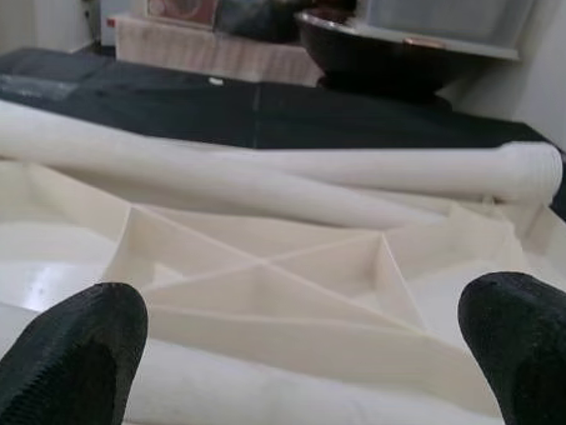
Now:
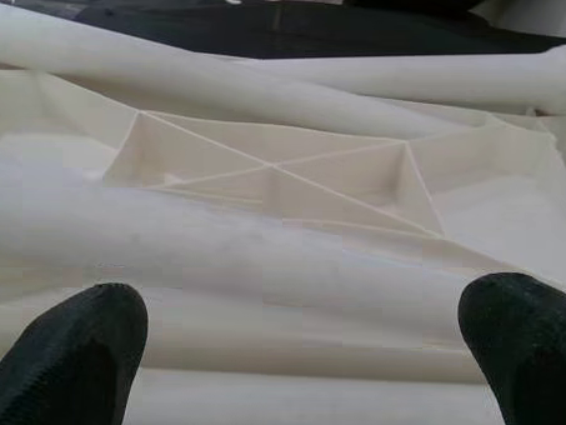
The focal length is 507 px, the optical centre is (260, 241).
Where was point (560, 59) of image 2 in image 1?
[512, 156]
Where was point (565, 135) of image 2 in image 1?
[521, 221]
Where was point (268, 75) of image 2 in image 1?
[250, 168]
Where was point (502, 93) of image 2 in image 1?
[464, 184]
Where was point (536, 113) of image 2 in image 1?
[495, 200]
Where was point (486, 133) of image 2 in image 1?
[450, 222]
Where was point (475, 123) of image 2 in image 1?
[440, 212]
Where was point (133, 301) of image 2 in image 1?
on the gripper
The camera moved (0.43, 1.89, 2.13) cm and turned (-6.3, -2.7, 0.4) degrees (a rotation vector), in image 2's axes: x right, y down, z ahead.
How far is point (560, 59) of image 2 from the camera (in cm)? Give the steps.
Match in image 1: (512, 156)
Lens distortion: small
Corrected for the turn = (512, 156) rotated by (6.3, 2.7, -0.4) degrees = (549, 92)
Shift in y = 92 - 59 = 33 px
Pixels from centre = 92 - 241 = -149 px
Depth = (focal length × move down - pixels from centre × move ahead) / shift = (507 × 1.89 - (-149) × 2.13) / 33 = (958.23 - (-317.37)) / 33 = 1275.6 / 33 = 38.7 cm
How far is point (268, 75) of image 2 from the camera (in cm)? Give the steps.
Match in image 1: (250, 168)
Lens distortion: small
Corrected for the turn = (250, 168) rotated by (6.3, 2.7, -0.4) degrees = (273, 110)
Shift in y = 110 - 75 = 35 px
Pixels from centre = 110 - 241 = -131 px
Depth = (focal length × move down - pixels from centre × move ahead) / shift = (507 × 1.89 - (-131) × 2.13) / 35 = (958.23 - (-279.03)) / 35 = 1237.26 / 35 = 35.4 cm
